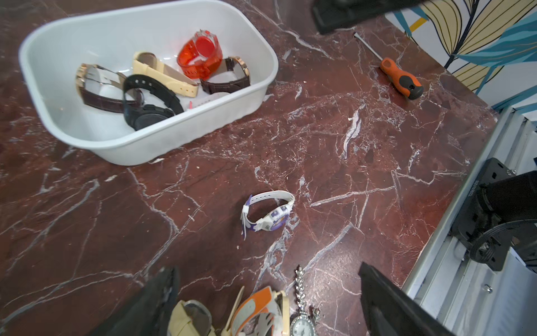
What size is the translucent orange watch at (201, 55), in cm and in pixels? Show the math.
Real size ≈ 7.0 cm
Opposite edges: (184, 74), (217, 39)
Apparent size = √((217 − 184)² + (74 − 39)²) = 48 px
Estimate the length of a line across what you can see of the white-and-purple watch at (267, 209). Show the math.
Real size ≈ 4.5 cm
Opposite edges: (264, 192), (272, 230)
Apparent size = √((272 − 264)² + (230 − 192)²) = 39 px
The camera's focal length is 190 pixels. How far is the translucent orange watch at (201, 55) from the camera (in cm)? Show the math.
Distance from the camera = focal length × real size / apparent size = 190 × 7.0 / 48 = 27.7 cm
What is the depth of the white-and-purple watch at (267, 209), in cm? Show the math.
Distance from the camera = focal length × real size / apparent size = 190 × 4.5 / 39 = 21.9 cm
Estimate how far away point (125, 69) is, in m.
0.259
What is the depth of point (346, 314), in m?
0.206
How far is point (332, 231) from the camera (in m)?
0.241
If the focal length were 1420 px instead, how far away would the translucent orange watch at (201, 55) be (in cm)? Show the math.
Distance from the camera = focal length × real size / apparent size = 1420 × 7.0 / 48 = 207.1 cm
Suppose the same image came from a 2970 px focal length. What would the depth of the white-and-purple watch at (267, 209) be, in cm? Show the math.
Distance from the camera = focal length × real size / apparent size = 2970 × 4.5 / 39 = 342.7 cm
